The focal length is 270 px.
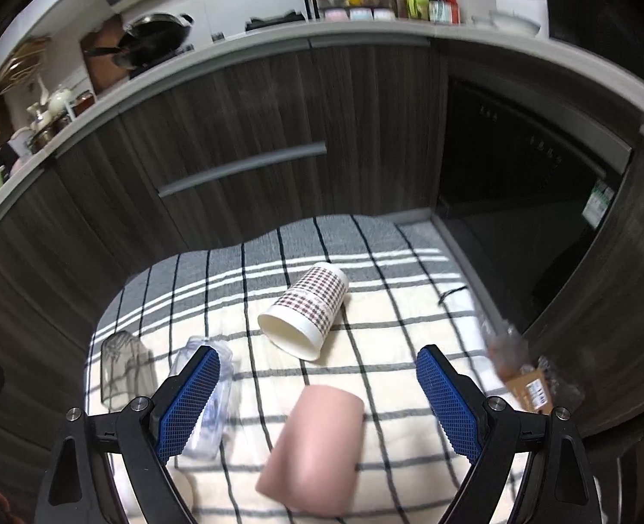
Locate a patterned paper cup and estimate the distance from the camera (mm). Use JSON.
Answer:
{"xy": [305, 311], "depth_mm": 249}

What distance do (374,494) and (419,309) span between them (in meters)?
0.214

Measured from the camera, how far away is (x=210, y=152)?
0.731 m

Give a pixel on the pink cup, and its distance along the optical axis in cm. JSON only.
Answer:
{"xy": [314, 449], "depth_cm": 16.1}

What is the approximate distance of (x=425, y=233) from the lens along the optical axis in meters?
1.035

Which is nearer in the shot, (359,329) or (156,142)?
(359,329)

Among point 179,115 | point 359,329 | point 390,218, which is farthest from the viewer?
point 390,218

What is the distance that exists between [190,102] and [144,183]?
33.4 cm

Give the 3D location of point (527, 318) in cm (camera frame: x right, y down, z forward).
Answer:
(54.1, 13.8, 53.0)

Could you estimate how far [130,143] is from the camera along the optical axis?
625mm

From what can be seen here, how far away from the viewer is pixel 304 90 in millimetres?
646

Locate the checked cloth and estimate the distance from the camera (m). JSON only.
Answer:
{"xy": [400, 324], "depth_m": 0.293}

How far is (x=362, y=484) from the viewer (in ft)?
0.590

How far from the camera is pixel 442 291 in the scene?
0.313 meters

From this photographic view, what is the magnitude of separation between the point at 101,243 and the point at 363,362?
116.1 cm

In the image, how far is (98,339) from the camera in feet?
1.061

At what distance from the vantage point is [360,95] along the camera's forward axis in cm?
67.7

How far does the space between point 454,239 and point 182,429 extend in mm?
997

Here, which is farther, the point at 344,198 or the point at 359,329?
the point at 344,198

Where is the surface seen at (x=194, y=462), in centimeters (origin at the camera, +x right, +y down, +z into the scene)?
(-13.9, 21.6, 20.1)
